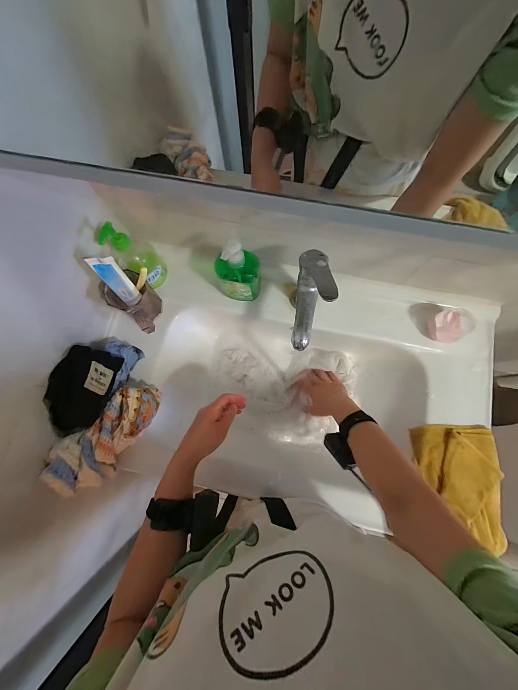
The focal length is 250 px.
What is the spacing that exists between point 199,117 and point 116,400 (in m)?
0.824

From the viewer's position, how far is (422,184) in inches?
17.71

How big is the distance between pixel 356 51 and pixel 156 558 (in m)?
0.725

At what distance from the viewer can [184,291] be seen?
22.87 inches

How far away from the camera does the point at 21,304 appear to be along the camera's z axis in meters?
0.352

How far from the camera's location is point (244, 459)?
55.7 cm

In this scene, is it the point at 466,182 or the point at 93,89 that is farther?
the point at 466,182

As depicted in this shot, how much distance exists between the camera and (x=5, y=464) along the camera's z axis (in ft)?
1.214

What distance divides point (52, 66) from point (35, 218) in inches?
7.91

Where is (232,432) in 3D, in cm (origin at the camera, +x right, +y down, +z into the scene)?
(-6.1, 19.8, 57.1)

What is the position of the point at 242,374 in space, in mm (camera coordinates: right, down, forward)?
(-41, 72, 619)

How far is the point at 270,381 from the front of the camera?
0.623 meters

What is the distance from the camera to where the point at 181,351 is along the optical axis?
590 mm

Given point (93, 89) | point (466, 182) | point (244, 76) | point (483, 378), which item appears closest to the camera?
point (93, 89)

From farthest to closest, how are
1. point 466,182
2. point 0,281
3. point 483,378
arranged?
point 466,182 > point 483,378 > point 0,281

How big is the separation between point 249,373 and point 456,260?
1.513ft

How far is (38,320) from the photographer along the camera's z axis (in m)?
0.382

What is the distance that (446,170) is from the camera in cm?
42.1

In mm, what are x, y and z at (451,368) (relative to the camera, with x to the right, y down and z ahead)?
(395, 49, 521)

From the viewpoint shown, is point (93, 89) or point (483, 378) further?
point (483, 378)

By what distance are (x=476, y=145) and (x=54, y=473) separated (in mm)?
845

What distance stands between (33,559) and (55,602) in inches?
7.40
